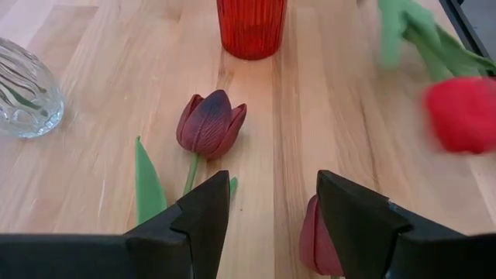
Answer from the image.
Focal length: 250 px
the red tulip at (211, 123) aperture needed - 43 millimetres
